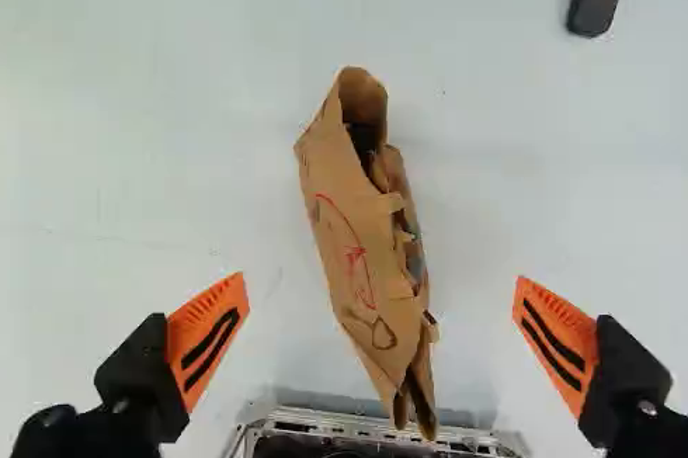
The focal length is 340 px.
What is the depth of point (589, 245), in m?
0.661
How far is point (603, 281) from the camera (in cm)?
67.4
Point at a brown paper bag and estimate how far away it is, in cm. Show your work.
Pixel: (358, 200)
Endpoints: (331, 89), (409, 406)
Apparent size = √((409 - 331)² + (406 - 89)²) = 326 px
Physical size ≈ 34.8 cm
Distance = focal length · physical size / apparent size = 340 · 34.8 / 326 = 36.3 cm
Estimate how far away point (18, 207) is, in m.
0.669
